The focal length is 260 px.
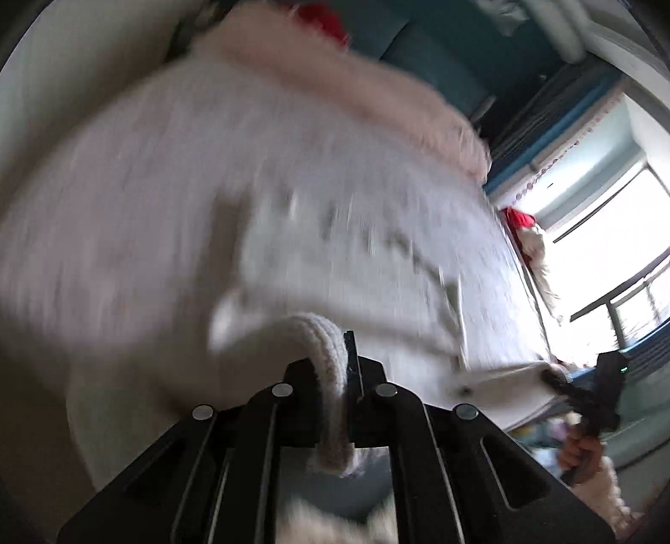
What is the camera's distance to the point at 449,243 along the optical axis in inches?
28.73

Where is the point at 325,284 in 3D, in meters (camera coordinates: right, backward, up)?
(-0.014, -0.393, -0.019)

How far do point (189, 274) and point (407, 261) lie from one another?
0.427 metres

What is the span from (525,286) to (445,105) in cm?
115.9

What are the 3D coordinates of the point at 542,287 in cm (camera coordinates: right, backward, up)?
(162.7, -157.3, -11.9)

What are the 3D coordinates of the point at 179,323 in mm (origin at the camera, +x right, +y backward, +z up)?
(-175, -254, -58)

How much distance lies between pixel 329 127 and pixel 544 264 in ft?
6.254

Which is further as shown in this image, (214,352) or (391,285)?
(391,285)

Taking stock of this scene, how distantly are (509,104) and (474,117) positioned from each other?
0.446 m

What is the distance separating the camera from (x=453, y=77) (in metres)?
1.402

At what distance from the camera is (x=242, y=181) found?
414mm

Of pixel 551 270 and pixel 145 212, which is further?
pixel 551 270

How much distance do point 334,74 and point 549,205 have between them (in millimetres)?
2400

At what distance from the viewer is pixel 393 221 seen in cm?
60.8

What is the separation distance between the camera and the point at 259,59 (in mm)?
683

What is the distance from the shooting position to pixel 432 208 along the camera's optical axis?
2.606ft

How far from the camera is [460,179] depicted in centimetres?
128.7

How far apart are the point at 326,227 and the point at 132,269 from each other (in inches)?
12.88

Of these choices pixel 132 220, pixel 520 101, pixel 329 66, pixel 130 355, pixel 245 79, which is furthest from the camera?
pixel 520 101

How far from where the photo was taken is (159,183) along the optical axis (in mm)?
316

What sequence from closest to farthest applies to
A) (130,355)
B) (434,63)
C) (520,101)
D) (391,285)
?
1. (130,355)
2. (391,285)
3. (434,63)
4. (520,101)

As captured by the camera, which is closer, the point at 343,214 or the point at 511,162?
the point at 343,214

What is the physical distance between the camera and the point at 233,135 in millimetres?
460
